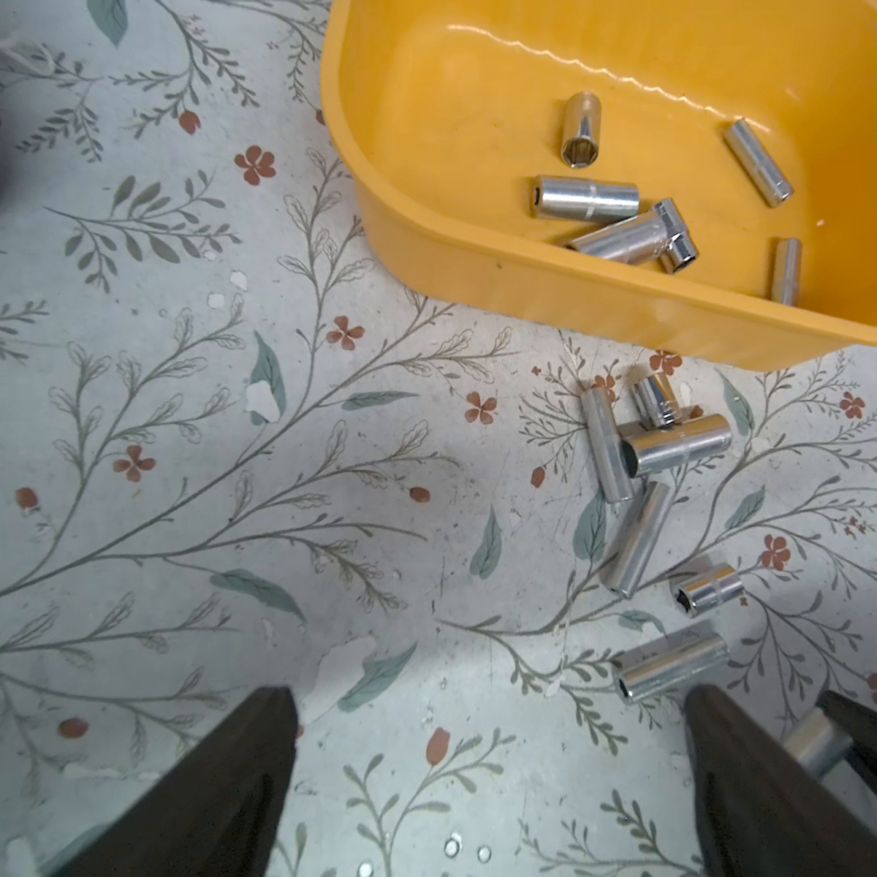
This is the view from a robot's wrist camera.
If the left and right halves of the photo were swapped, would the metal socket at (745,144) end up in the right half?

No

Does moving the metal socket to the image centre require decreasing its x-coordinate?

Yes

